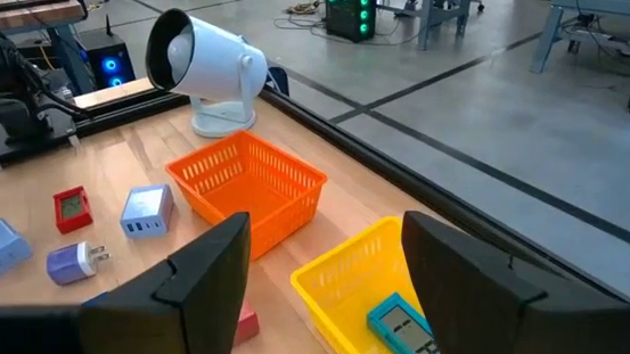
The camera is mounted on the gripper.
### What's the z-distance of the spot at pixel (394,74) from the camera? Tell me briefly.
Roughly 2.85 meters from the viewpoint.

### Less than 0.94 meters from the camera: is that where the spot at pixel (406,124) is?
no

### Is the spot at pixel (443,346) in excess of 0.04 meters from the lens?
yes

